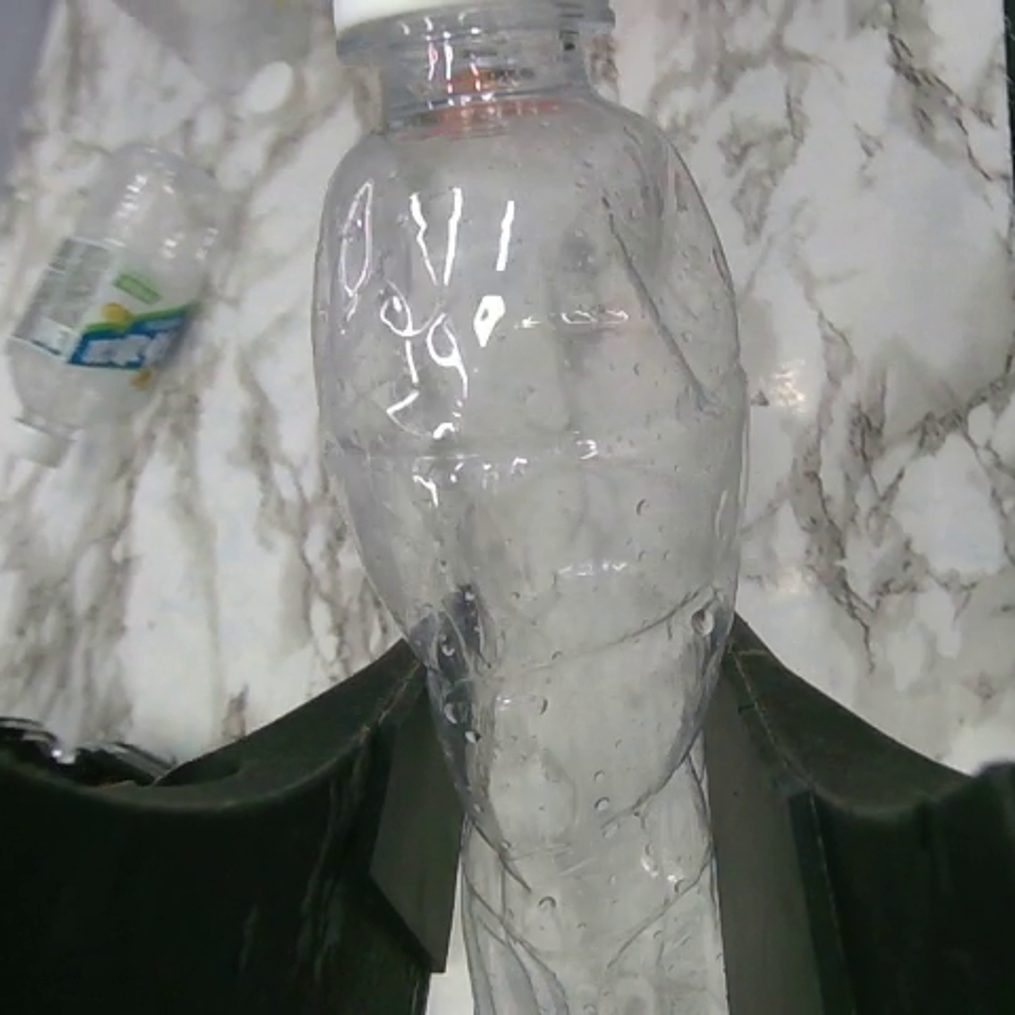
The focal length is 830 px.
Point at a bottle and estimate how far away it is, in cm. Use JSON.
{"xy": [113, 305], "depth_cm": 46.9}
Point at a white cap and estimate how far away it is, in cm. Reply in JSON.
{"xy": [34, 443], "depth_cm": 47.5}
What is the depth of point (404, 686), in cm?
10.3
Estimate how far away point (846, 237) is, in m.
0.38
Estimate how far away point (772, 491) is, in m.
0.36
